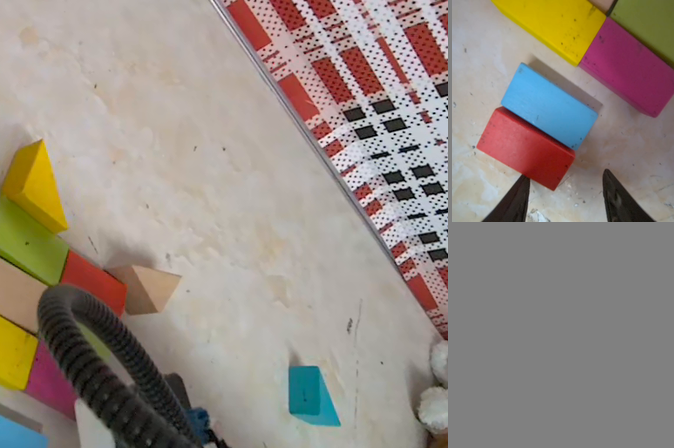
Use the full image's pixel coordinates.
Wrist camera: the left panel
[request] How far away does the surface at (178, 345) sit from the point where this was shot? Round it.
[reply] 49 centimetres
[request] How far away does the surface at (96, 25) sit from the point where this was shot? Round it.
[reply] 47 centimetres
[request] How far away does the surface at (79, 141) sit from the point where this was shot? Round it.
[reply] 43 centimetres
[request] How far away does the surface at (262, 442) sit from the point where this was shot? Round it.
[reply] 56 centimetres
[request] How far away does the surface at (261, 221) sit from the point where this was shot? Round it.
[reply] 63 centimetres
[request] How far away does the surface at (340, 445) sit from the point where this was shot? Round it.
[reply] 67 centimetres
